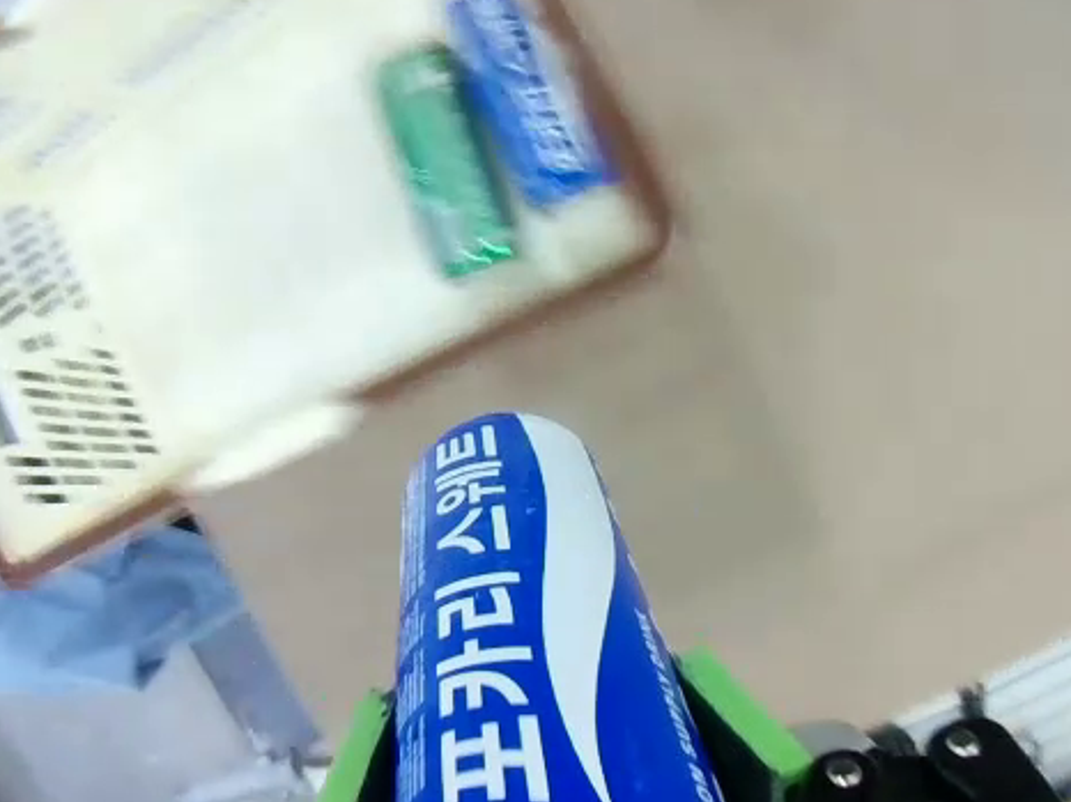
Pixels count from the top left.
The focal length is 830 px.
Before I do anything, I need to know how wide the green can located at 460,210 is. approximately 5 centimeters
